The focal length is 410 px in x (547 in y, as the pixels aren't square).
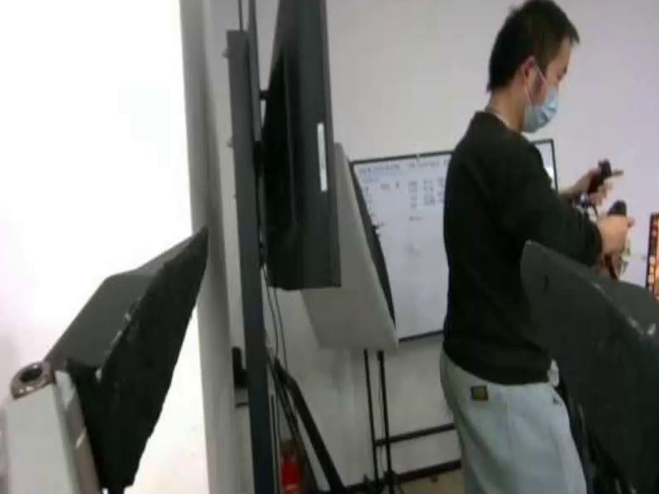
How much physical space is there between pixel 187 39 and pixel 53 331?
0.43 meters

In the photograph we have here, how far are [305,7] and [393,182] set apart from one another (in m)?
2.07

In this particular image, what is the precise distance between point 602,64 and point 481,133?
256.8cm

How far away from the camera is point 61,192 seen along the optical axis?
2.081 ft

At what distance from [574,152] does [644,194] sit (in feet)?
1.98

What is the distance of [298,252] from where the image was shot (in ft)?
2.38

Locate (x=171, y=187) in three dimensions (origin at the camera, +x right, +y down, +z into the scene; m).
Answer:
(-0.256, -0.072, 0.661)

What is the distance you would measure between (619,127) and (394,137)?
5.648 feet

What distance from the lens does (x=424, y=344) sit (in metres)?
2.84

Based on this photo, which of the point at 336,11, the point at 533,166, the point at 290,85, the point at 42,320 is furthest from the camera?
the point at 336,11

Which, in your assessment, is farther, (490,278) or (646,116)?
(646,116)

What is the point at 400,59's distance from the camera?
9.448 ft

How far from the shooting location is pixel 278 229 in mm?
853

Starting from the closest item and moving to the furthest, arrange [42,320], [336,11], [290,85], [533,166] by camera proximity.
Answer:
[42,320], [290,85], [533,166], [336,11]

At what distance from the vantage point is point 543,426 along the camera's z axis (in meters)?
1.09

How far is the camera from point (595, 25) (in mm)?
3045

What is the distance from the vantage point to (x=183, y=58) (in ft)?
2.24

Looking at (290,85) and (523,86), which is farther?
(523,86)

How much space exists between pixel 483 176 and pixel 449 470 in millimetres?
2148

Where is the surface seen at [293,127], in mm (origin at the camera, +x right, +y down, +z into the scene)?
(-66, -160, 733)

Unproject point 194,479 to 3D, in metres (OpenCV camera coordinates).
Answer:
(-0.215, 0.275, 0.639)

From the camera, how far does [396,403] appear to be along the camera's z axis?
280.3 centimetres
